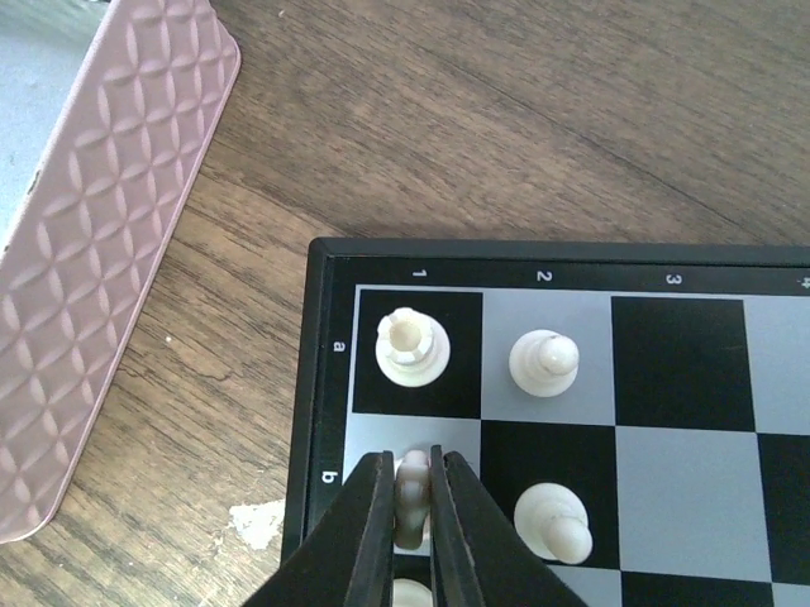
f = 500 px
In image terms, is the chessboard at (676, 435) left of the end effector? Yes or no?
no
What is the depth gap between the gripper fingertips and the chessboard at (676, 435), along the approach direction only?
approximately 2.0 centimeters
